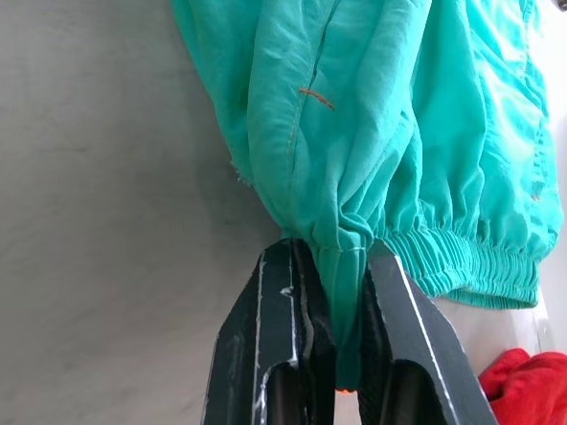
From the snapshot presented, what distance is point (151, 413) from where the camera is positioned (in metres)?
0.092

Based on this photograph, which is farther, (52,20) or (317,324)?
(52,20)

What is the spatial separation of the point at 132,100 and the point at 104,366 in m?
0.067

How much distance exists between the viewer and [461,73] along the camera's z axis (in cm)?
14.4

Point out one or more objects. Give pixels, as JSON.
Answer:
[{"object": "elastic waistband", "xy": [459, 259]}]

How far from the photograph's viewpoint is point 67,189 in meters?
0.088

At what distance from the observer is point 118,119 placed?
9.7cm

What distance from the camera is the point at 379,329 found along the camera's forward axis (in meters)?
0.064

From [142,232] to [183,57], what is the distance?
52mm

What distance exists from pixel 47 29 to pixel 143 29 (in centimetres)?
2.4

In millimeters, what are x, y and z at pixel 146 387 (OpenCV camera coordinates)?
(-33, 43, 92)

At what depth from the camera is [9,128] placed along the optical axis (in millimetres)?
83

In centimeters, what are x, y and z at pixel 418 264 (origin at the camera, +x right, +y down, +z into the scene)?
(4.1, 1.6, 11.6)

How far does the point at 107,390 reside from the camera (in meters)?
0.088

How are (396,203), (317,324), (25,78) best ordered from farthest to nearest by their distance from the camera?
(396,203) → (25,78) → (317,324)

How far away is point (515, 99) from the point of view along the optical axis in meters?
0.202

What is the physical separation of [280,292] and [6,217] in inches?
2.44

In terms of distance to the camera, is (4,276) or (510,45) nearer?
(4,276)
